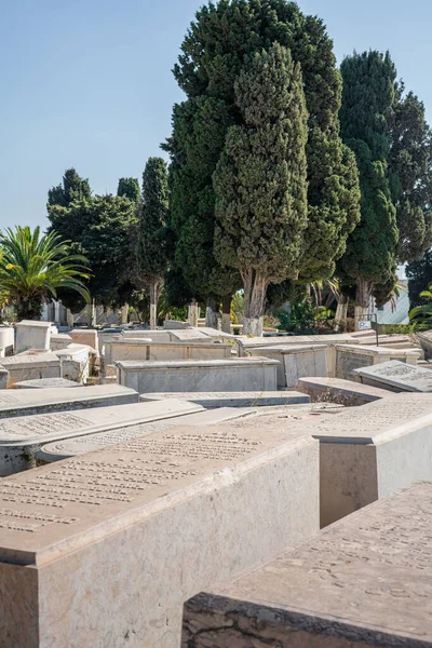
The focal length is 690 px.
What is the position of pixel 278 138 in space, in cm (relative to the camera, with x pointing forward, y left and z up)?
(1836, -165, 492)

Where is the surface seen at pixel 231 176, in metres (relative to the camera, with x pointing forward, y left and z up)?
(18.80, -0.43, 4.01)

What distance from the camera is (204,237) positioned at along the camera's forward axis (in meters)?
19.9

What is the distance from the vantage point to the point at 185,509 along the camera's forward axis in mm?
2135

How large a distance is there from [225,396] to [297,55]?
17.7m

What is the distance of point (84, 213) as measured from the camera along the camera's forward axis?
31.9 meters

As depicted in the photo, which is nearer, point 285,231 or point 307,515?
point 307,515

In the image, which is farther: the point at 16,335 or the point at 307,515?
the point at 16,335

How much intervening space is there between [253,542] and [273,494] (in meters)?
0.22

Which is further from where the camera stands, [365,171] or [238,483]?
[365,171]

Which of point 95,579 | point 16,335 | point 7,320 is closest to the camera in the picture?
point 95,579

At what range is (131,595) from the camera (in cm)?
192

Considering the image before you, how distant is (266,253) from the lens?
18.6m

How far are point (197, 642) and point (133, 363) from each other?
5.10 meters

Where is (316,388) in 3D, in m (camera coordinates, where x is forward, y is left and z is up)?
(5.92, -0.87, -0.55)

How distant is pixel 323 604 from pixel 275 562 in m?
0.29

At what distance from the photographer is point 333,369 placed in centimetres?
877

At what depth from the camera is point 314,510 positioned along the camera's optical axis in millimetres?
2906

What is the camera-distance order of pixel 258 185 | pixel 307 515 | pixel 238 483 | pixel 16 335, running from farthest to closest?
pixel 258 185 > pixel 16 335 > pixel 307 515 > pixel 238 483

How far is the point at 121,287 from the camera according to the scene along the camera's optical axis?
32094mm

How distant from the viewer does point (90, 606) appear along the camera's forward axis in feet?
5.89

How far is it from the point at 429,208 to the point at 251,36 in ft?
36.3

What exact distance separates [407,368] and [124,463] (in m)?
4.38
